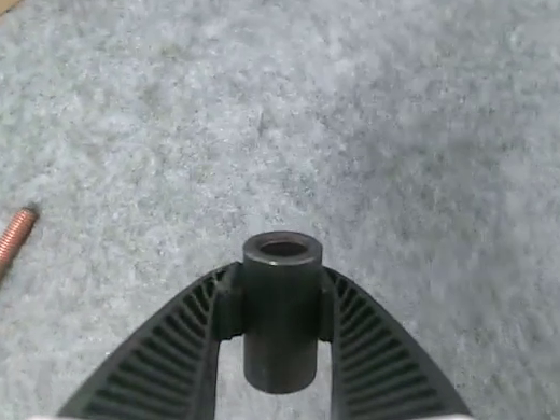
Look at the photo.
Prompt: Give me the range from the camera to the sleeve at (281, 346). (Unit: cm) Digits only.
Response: 12.4

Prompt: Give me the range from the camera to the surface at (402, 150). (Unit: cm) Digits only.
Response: 21.7

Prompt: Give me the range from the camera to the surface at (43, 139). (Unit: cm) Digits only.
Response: 26.0

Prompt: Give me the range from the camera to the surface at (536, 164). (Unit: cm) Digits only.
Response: 20.3

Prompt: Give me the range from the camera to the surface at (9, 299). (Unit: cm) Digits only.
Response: 24.7

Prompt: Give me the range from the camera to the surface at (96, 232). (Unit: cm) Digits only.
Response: 24.3

